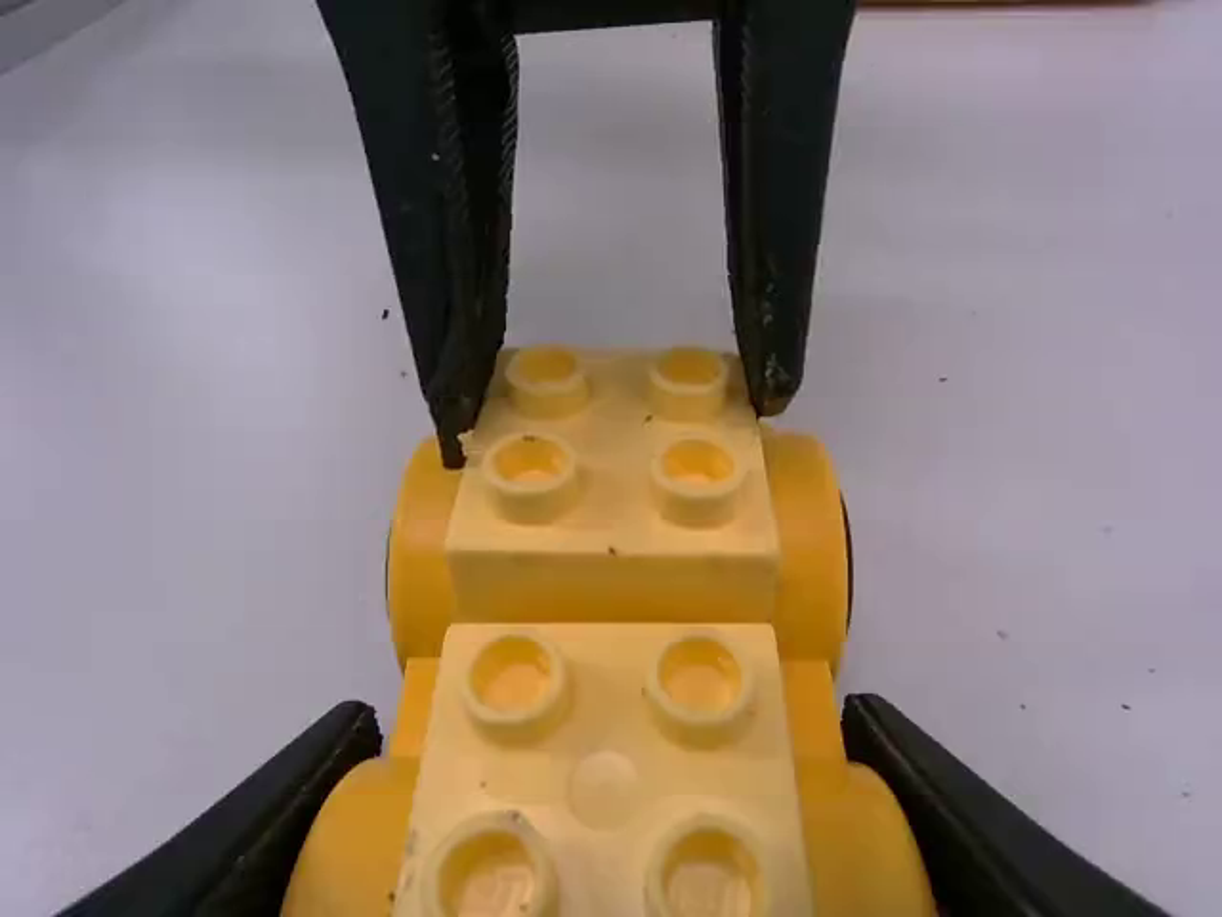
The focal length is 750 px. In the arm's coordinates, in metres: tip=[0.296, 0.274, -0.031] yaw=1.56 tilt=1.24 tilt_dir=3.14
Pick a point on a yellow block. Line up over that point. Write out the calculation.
Yellow block: pixel (608, 763)
Going straight down, the gripper lands at: (618, 741)
Gap right in the picture ≈ 0.000 m
Gap up in the picture ≈ -0.015 m
Picture right, in the arm's axes = (cos(yaw), sin(yaw)) = (cos(1.56), sin(1.56)) = (0.011, 1.000)
Picture up, in the arm's axes = (-sin(yaw), cos(yaw)) = (-1.000, 0.011)
Move = gap right × picture right + gap up × picture up = 0.000 × (0.011, 1.000) + (-0.015) × (-1.000, 0.011) = (0.015, 0.000) m
Target = tip + move = (0.296, 0.274) + (0.015, 0.000) = (0.311, 0.274) m
Distance to move = √(0.015² + 0.000²) = 0.015 m
Lined up to begin with (within 0.02 m)? 0.015 < 0.02, so yes
